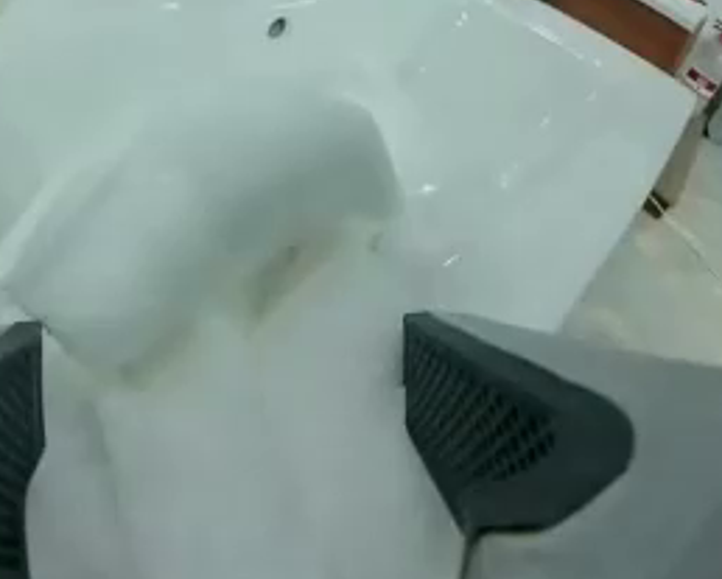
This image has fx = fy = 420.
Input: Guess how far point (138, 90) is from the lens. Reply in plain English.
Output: 19.3 cm, roughly.
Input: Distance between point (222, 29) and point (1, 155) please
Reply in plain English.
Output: Roughly 18.3 cm in a straight line.
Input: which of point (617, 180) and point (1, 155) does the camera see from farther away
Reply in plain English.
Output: The more distant is point (617, 180).
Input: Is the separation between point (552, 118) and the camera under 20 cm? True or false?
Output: False.
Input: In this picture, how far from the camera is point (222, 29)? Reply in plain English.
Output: I'd estimate 24.8 cm.
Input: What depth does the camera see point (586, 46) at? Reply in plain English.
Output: Point (586, 46) sits about 41.3 cm away.
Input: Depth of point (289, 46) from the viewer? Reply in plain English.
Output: I'd estimate 27.0 cm.
